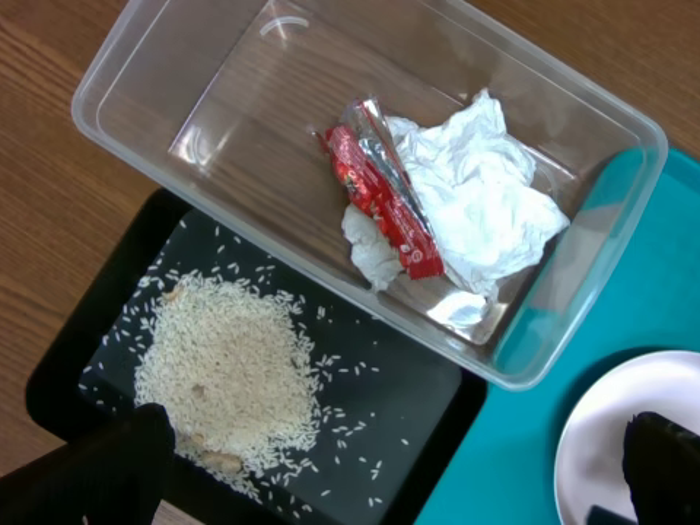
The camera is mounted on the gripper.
Question: Pulling a string tight with the white tissue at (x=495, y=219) as the anchor and the red wrapper as the far end, which way does it stretch in the image, right or left? Answer in JSON.
Answer: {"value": "left"}

Question: In a mirrored copy of the camera image, which side of the red wrapper would the white tissue appear on: right or left? Answer in JSON.
Answer: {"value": "left"}

